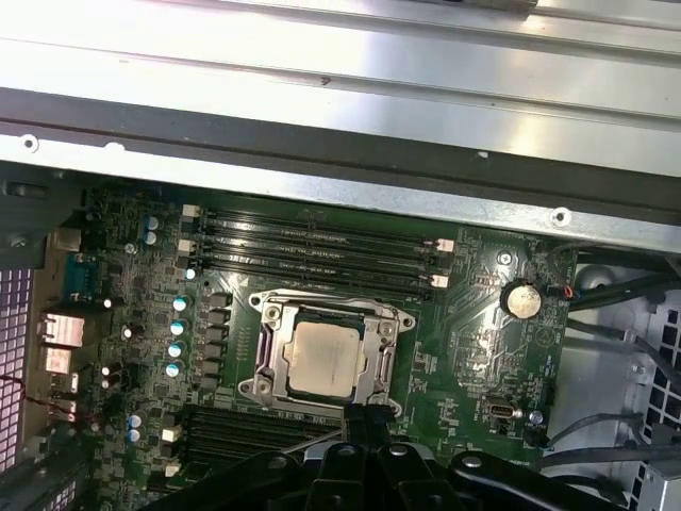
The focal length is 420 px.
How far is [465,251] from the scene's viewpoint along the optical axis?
10.17 inches

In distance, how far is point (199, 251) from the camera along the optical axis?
0.833 ft

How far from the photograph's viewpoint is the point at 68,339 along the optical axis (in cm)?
24.0

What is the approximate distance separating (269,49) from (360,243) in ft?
0.475

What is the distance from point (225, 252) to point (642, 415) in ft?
0.942

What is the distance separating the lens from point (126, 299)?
0.878 ft

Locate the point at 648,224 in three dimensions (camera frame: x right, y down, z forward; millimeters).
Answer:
(79, -10, 106)

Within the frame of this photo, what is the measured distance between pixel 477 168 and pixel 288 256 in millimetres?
168

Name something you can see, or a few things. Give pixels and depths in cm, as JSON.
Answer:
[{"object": "motherboard", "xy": [468, 351], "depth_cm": 26.2}]

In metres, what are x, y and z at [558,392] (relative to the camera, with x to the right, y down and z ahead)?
(0.144, 0.086, 0.275)

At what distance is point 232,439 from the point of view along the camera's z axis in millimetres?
267

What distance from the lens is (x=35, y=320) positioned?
236 millimetres

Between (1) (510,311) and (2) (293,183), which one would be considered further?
(1) (510,311)

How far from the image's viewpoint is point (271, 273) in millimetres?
262

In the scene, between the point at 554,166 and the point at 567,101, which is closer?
the point at 554,166

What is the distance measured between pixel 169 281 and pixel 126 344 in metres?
0.050

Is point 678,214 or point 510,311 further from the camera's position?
point 510,311

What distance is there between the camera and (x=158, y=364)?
269 mm
